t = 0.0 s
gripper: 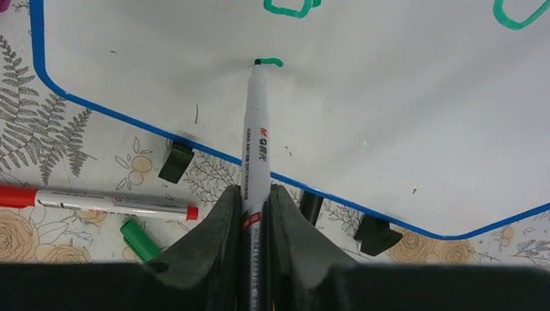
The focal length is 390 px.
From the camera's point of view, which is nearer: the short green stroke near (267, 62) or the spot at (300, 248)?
the spot at (300, 248)

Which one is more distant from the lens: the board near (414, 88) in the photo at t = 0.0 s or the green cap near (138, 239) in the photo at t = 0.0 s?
the green cap

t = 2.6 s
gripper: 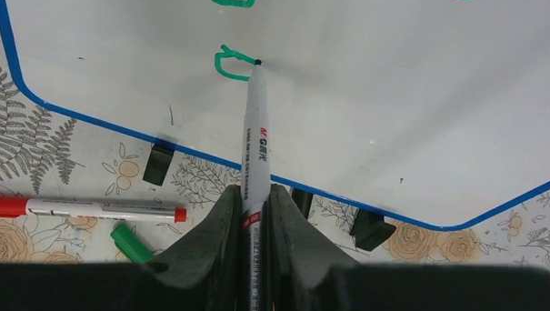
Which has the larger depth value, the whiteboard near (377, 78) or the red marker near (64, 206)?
the red marker

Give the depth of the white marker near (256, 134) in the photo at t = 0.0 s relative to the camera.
5.7 in

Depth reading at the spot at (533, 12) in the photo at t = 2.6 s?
5.8 in

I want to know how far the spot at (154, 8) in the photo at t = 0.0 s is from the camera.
6.8 in

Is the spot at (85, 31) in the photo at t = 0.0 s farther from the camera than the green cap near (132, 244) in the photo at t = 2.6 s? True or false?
false

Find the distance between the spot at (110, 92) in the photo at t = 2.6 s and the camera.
8.3 in

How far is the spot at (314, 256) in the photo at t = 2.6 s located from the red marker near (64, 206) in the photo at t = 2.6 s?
8.5 in

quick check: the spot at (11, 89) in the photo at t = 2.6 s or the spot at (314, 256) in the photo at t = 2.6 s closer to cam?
the spot at (314, 256) in the photo at t = 2.6 s

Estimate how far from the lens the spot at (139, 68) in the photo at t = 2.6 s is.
7.7 in

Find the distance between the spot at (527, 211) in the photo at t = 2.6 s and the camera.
12.7 in

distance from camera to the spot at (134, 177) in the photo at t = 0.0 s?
10.0 in

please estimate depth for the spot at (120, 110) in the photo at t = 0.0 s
9.1 in

